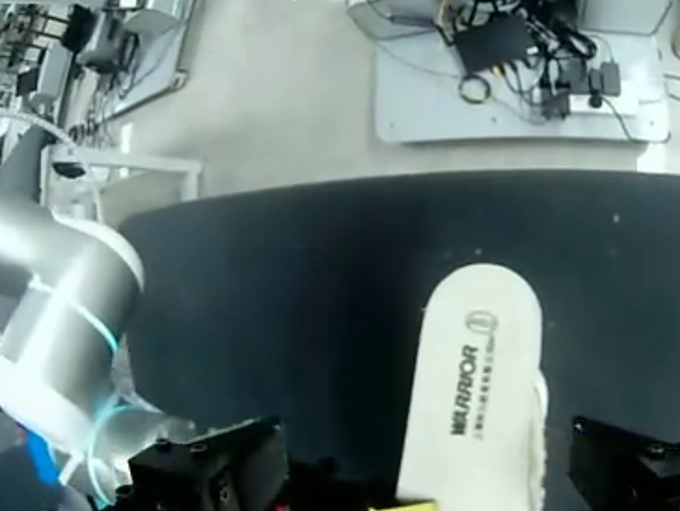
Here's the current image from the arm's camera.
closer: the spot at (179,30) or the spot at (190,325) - The spot at (190,325)
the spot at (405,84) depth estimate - 1.021 meters
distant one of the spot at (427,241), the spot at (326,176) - The spot at (326,176)
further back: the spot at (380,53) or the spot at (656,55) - The spot at (380,53)
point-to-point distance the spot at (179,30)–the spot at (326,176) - 1.092 meters
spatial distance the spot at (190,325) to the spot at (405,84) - 0.853 meters
